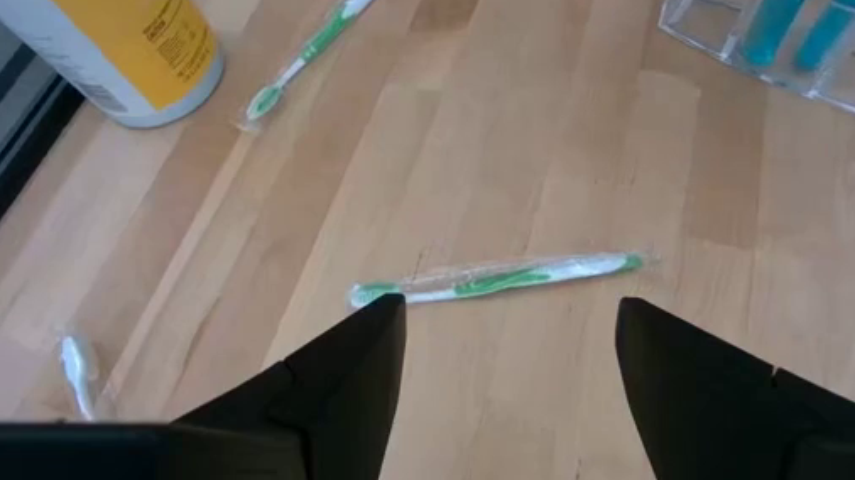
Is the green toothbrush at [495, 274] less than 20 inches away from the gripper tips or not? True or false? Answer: True.
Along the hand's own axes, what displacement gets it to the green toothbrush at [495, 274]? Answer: 0.5 inches right, 3.8 inches down, 8.8 inches forward.
